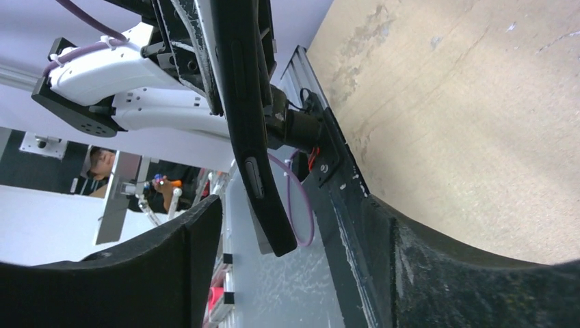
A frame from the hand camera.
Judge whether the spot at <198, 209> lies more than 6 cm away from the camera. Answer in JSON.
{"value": true}
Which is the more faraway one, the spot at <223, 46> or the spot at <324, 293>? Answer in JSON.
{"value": "spot at <324, 293>"}
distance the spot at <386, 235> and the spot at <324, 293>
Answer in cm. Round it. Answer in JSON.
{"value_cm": 35}
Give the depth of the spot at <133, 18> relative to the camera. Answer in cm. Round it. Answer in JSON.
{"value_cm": 59}
